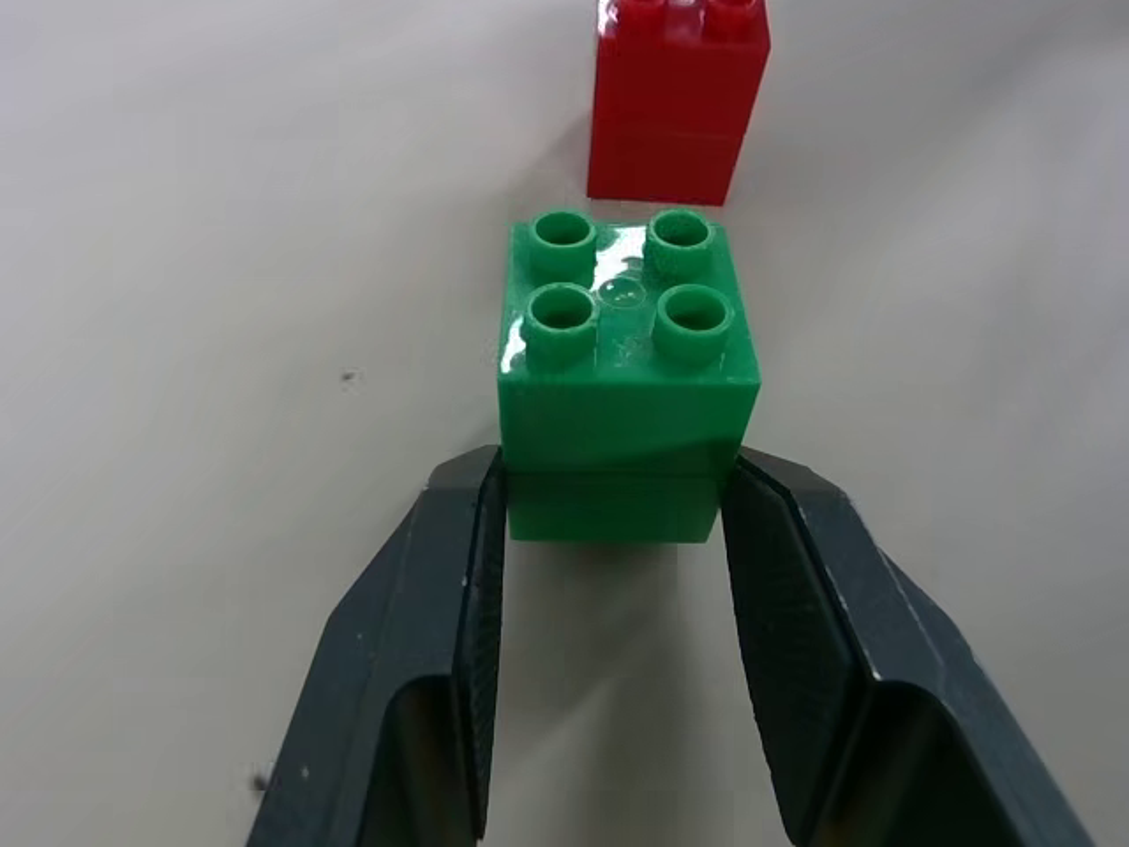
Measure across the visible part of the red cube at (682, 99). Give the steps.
Real size ≈ 3.4 cm
Edge pixels: (594, 95), (754, 104)
Apparent size = √((754 - 594)² + (104 - 95)²) = 160 px
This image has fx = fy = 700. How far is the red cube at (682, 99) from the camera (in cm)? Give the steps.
Depth = focal length · real size / apparent size = 700 · 3.4 / 160 = 14.9 cm
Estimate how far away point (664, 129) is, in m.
0.152
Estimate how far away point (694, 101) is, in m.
0.146
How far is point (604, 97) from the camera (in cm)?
14.8
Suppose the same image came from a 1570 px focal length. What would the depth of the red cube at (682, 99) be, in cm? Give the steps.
Depth = focal length · real size / apparent size = 1570 · 3.4 / 160 = 33.4 cm
